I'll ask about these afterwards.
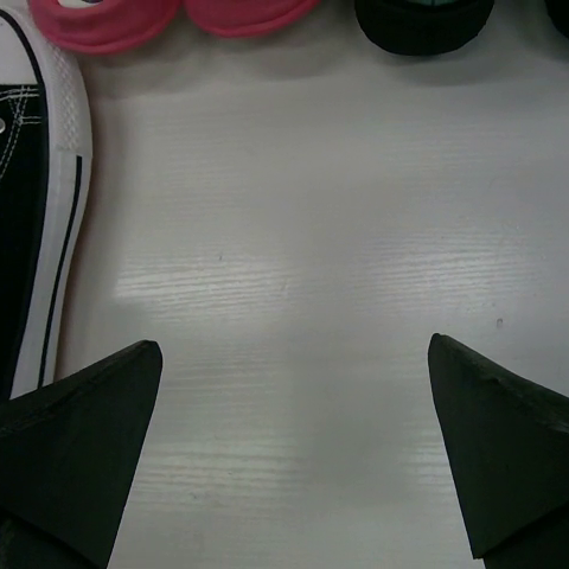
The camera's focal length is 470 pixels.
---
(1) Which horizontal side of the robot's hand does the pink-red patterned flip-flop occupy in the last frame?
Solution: left
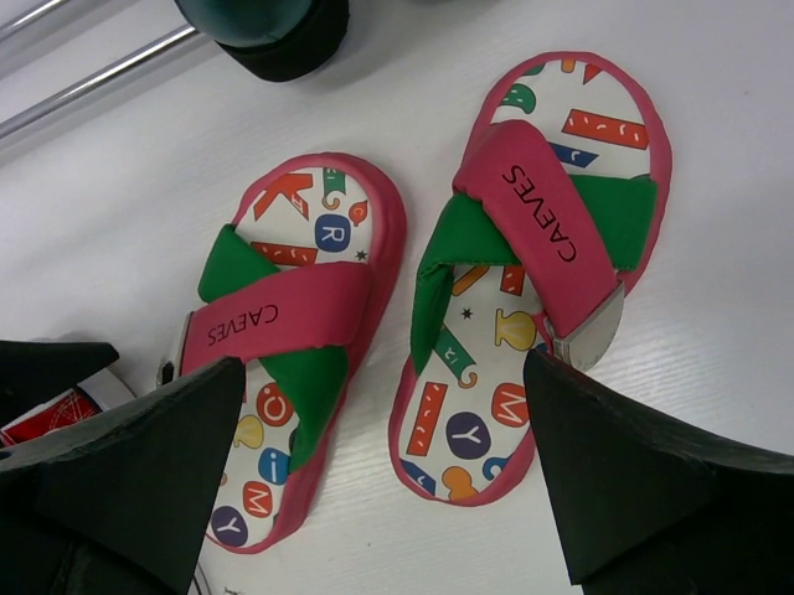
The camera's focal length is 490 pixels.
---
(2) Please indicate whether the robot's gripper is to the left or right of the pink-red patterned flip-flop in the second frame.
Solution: left
